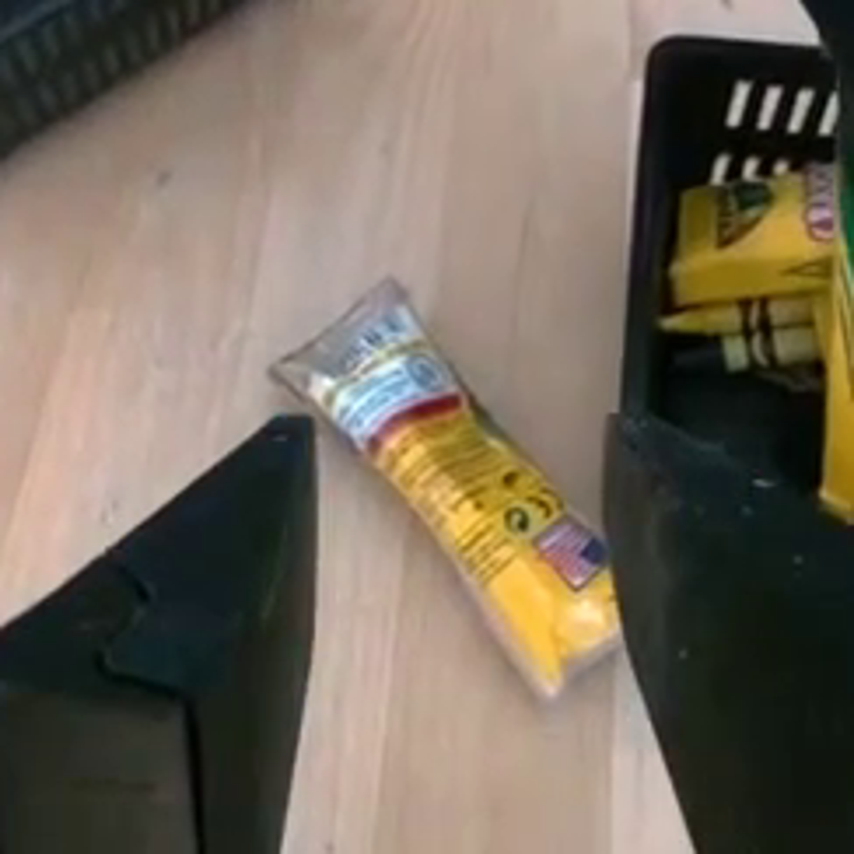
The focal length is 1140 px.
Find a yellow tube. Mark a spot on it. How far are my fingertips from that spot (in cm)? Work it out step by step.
Where the fingertips would meet: at (461, 462), depth ~ 10.9 cm
Yellow tube: at (446, 488), depth ~ 23.8 cm
Ahead = object depth - fingertip depth = 23.8 - 10.9 = 12.9 cm
Right of the fingertips ~ 0.9 cm
Down from the fingertips ~ 2.7 cm
Distance = sqrt(ahead**2 + right**2 + down**2) = sqrt(12.9**2 + 0.9**2 + 2.7**2) = 13.2 cm
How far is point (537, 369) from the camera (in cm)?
27.6
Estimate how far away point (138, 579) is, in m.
0.072
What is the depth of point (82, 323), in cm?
29.3
